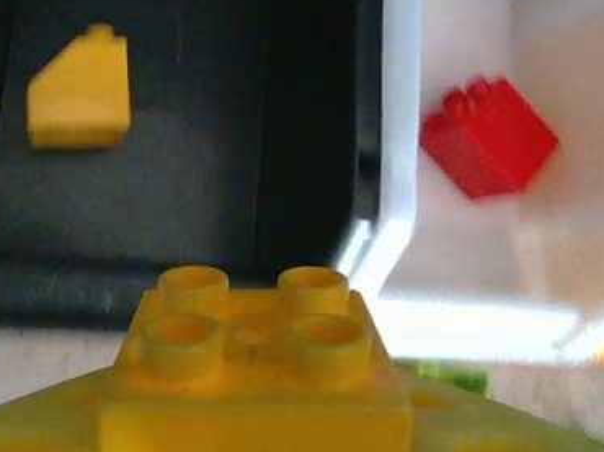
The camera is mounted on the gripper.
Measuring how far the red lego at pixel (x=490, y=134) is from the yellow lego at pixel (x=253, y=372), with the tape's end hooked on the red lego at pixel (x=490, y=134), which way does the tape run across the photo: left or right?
left
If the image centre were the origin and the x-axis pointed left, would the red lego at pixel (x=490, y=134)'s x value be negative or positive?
negative
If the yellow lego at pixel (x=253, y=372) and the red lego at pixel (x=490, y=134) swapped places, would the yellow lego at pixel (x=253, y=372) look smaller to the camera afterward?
yes
